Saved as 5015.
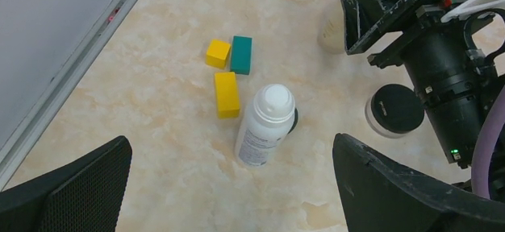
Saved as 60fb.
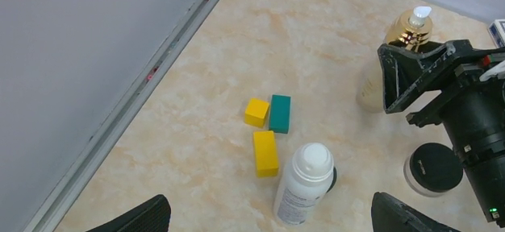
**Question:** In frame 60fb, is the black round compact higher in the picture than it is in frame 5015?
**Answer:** no

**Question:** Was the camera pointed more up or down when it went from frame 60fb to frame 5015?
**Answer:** down

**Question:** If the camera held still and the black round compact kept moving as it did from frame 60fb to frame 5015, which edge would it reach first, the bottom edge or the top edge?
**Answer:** the top edge

